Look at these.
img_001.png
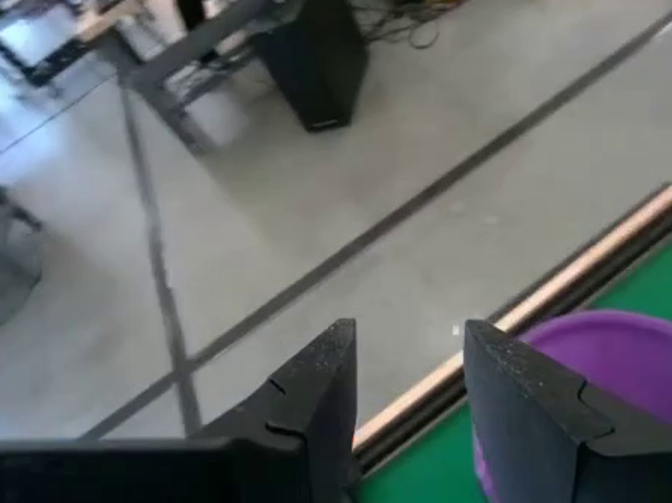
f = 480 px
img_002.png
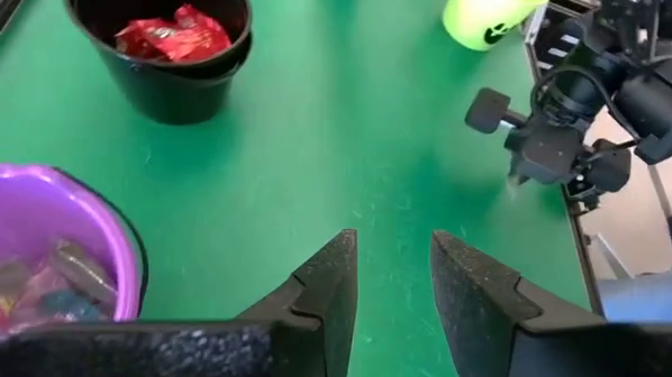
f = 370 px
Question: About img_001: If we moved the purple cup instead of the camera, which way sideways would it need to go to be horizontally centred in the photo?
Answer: left

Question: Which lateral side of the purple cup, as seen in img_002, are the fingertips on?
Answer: right

